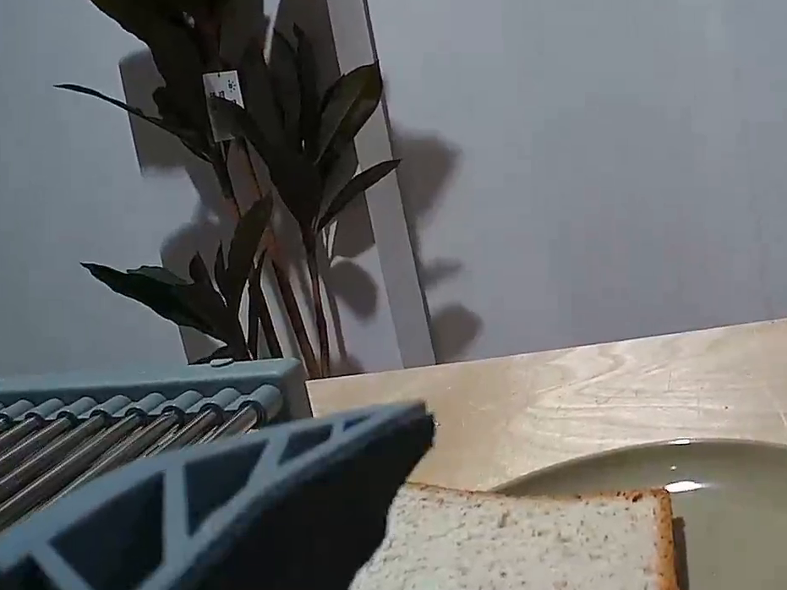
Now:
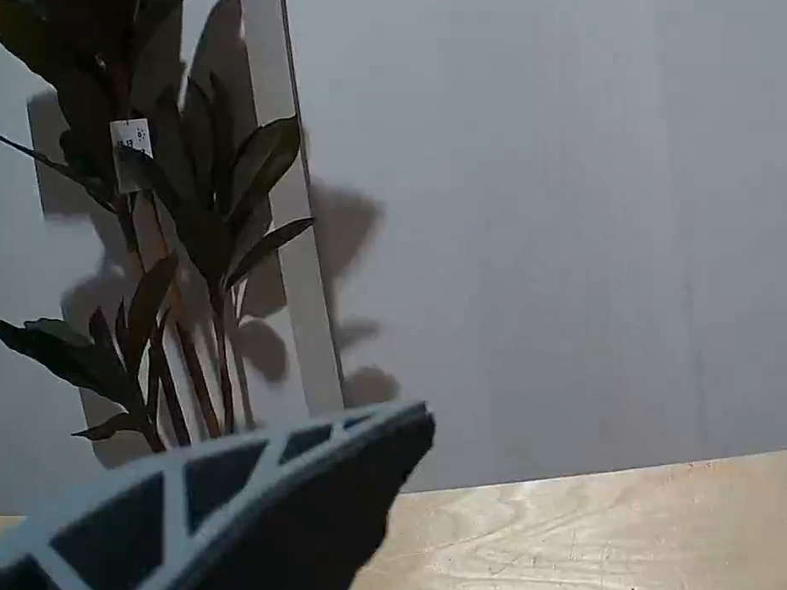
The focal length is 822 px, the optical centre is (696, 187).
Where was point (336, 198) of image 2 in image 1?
[416, 142]
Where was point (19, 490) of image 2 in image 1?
hidden
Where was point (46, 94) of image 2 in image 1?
[139, 52]
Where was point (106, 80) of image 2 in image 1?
[196, 35]
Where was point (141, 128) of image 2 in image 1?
[232, 79]
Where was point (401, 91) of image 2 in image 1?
[473, 38]
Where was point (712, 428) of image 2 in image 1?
out of view
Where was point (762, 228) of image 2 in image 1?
out of view
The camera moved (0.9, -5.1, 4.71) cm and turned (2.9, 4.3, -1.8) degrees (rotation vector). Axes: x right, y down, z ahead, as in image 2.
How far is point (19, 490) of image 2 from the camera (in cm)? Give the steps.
Same point in image 1: hidden, so can't triangulate
Depth ~ 174.6 cm
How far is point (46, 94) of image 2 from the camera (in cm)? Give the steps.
Same point in image 1: (139, 52)
Lens distortion: too large to triangulate
Depth ~ 149.9 cm
